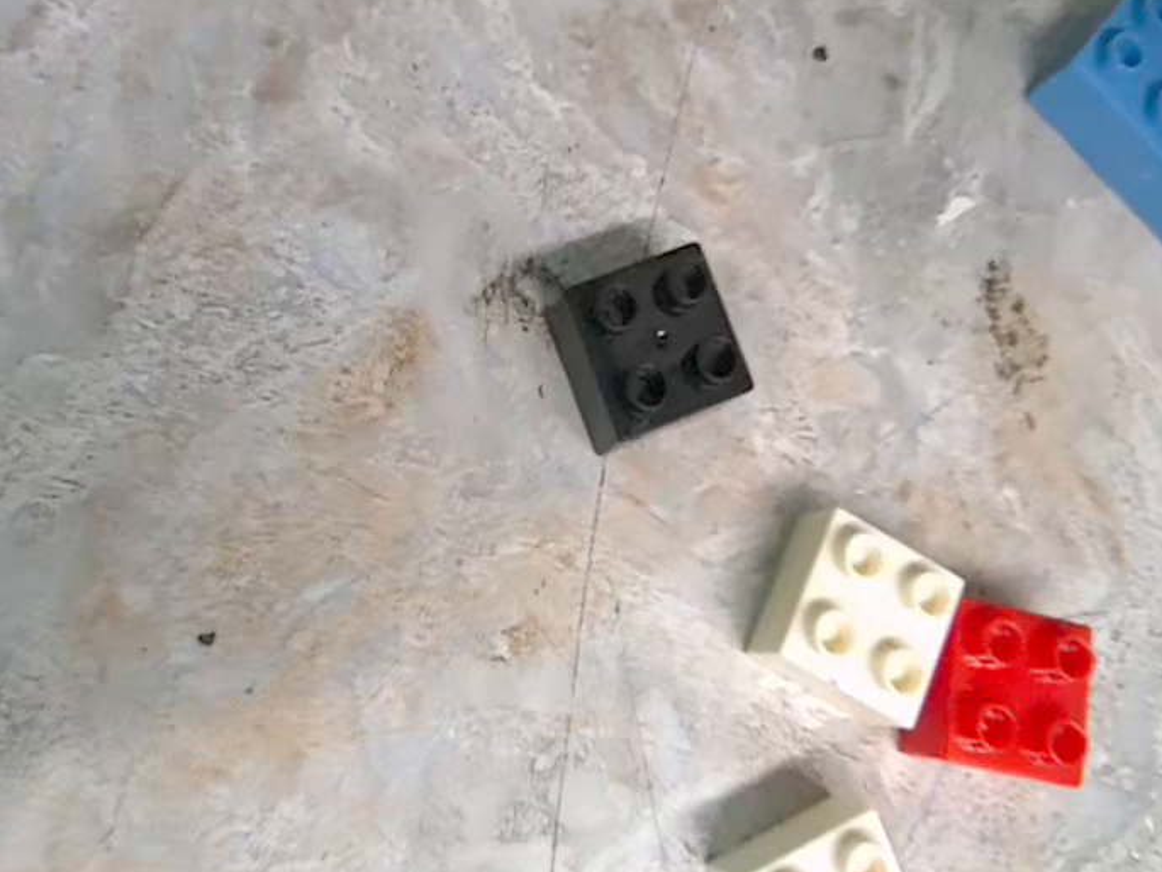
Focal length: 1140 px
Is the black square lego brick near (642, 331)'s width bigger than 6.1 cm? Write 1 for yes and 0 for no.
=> 0
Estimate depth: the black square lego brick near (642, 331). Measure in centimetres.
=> 23.6 cm
